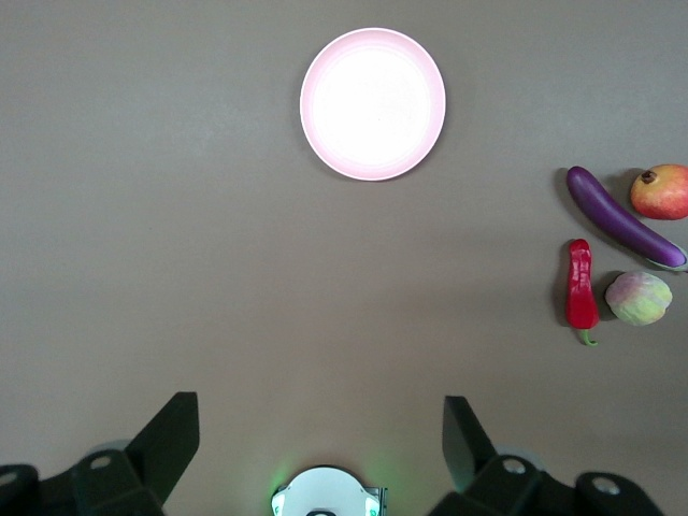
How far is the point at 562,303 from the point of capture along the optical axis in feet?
2.136

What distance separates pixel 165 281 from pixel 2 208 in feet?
0.885

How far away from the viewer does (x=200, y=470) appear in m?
0.733

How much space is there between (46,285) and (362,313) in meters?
0.510

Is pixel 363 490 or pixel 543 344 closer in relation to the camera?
pixel 543 344

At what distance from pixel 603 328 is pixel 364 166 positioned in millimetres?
458

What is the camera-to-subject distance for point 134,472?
103 millimetres

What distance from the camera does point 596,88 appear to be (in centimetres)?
58.0

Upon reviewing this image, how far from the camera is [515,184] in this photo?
2.007 ft

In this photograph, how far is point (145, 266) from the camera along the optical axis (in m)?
0.653

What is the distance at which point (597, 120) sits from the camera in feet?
1.934

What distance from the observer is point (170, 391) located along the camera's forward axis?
0.701 meters

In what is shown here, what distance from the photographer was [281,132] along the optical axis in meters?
0.603

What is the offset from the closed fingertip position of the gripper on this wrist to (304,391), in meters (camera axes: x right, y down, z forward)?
(-0.061, 0.153, 0.529)

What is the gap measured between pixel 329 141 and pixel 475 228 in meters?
0.252

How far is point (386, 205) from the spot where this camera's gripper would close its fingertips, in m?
0.486

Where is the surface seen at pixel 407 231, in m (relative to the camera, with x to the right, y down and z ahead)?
(0.091, -0.047, 0.630)

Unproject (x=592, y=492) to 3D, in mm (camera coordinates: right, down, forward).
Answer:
(56, 52, 93)

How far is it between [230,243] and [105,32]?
1.115 ft

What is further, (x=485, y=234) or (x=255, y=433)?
(x=255, y=433)

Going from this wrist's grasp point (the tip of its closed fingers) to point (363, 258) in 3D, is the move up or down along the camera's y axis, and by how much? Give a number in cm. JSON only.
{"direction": "up", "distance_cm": 6.8}

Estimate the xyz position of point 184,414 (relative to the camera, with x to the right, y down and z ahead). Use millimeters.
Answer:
(-54, 50, 137)

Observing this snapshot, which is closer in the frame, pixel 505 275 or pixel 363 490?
pixel 505 275

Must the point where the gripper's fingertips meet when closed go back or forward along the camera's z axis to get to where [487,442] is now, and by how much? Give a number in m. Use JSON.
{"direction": "back", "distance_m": 0.046}

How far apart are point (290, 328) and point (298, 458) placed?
9.50 inches
